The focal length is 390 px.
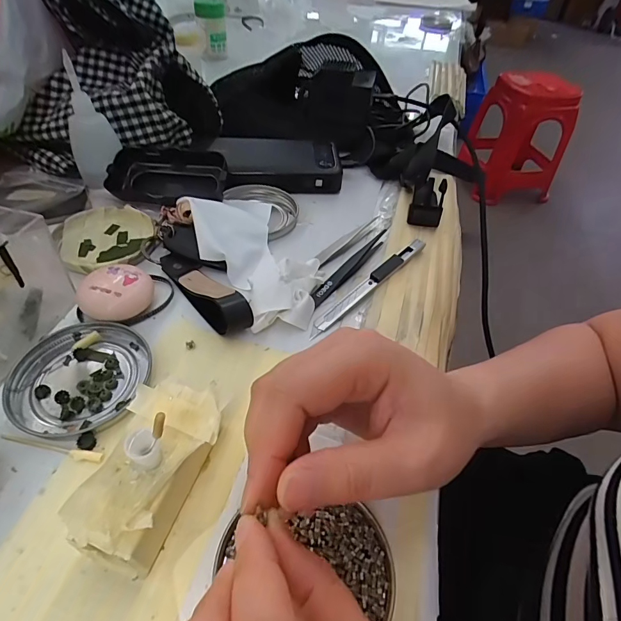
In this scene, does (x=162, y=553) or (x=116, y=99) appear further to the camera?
(x=116, y=99)

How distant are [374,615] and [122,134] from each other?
1.387ft

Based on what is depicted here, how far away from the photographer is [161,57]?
390 millimetres

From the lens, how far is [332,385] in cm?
15.2

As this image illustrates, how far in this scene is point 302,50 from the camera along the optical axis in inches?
19.34

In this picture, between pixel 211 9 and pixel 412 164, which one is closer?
pixel 412 164

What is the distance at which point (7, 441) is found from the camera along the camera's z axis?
0.710 ft

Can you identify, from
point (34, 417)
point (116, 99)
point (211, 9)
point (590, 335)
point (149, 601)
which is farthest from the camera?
point (211, 9)

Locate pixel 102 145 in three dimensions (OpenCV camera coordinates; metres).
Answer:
(-0.190, -0.152, 0.361)

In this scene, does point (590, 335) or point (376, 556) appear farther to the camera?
point (590, 335)

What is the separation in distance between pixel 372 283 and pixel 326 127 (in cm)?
26.7

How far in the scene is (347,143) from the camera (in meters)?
0.466

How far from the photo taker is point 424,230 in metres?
0.361

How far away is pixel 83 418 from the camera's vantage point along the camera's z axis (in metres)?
0.229

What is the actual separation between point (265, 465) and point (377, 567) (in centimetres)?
8.8

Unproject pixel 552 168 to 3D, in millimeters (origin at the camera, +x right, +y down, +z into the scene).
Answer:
(1177, -691, 1920)

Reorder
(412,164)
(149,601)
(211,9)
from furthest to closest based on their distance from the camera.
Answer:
(211,9), (412,164), (149,601)

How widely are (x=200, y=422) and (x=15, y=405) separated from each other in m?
0.124

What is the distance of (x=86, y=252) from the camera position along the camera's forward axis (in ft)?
1.057

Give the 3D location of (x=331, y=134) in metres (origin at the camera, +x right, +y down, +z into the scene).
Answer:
(0.026, -0.213, 0.475)

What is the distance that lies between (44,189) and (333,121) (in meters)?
0.326

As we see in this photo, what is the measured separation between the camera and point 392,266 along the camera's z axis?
322 mm

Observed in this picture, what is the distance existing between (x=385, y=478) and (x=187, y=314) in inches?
7.65
